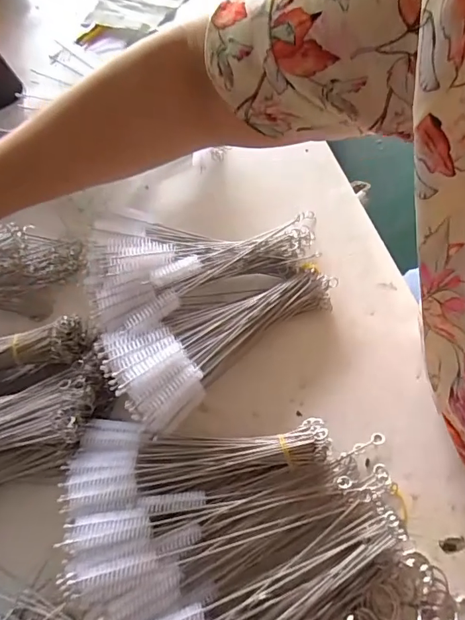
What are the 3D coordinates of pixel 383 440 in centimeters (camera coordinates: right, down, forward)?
(12.8, 10.5, 37.2)

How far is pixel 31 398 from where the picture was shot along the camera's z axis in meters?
0.40

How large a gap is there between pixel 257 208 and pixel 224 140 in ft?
0.60

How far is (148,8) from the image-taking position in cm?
68.1

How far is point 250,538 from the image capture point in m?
0.34

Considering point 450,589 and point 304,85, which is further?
point 450,589

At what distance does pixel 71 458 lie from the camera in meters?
0.38

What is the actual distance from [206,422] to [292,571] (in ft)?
0.44

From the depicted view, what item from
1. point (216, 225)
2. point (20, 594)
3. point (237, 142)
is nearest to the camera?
point (237, 142)

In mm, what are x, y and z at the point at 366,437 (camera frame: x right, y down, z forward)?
(115, 103, 376)

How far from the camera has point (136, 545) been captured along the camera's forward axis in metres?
0.34

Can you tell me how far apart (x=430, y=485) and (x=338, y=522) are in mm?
79

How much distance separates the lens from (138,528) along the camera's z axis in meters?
0.34

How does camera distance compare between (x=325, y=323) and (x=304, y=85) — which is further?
(x=325, y=323)

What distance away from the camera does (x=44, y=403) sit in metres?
0.40

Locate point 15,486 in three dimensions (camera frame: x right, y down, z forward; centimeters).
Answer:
(-18.1, 14.6, 41.4)

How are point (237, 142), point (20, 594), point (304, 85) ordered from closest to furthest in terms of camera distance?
1. point (304, 85)
2. point (237, 142)
3. point (20, 594)

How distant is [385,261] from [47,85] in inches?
22.16

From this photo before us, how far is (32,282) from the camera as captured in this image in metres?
0.48

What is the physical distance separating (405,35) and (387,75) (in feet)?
0.09

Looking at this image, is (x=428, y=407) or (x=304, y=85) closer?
(x=304, y=85)

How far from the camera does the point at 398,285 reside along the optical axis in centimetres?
42.1

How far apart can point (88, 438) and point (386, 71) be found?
1.124 feet
